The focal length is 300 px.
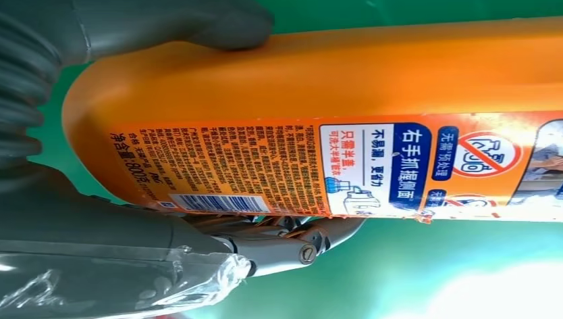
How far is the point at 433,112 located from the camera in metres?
0.082

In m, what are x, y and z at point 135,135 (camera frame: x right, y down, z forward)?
(-0.053, -0.009, 0.110)

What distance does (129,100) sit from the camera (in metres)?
0.107

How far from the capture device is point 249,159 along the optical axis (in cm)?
10.6

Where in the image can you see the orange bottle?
(372, 78)

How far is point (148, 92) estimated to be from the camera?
0.107 m

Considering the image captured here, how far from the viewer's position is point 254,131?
0.336ft

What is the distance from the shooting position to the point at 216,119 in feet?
0.341

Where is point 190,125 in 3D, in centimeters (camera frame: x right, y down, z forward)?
(-3.2, -1.2, 10.6)

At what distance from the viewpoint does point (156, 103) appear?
0.107 meters

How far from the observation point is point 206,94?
0.102m
